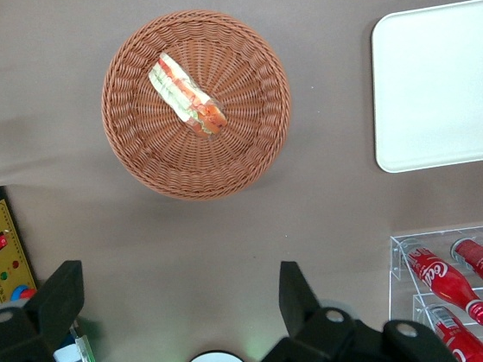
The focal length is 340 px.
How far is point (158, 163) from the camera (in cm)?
57.9
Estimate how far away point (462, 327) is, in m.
0.525
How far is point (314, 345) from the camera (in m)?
0.088
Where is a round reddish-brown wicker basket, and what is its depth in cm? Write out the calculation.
Location: (230, 61)
Edges: (196, 10), (196, 199)
Apparent size = 199 - 10 = 189 px
Physical size ~ 29.0 cm
Distance = focal length * physical size / apparent size = 340 * 29.0 / 189 = 52.2 cm
